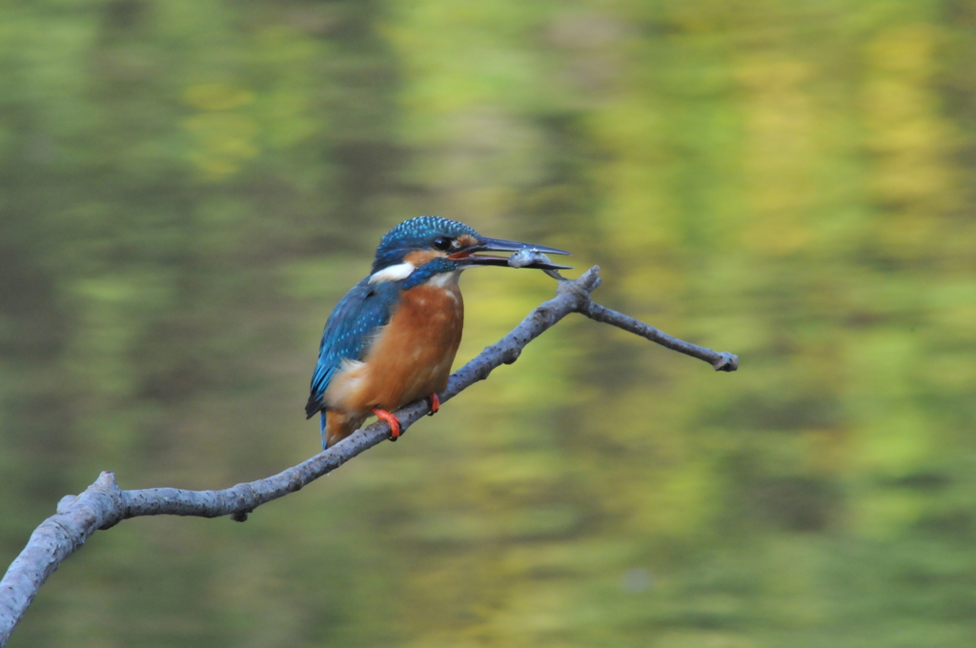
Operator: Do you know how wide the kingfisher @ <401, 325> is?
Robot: The kingfisher @ <401, 325> has a width of 4.9 centimeters.
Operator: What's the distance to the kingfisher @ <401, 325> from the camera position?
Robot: From the lens, the kingfisher @ <401, 325> is about 53.5 centimeters away.
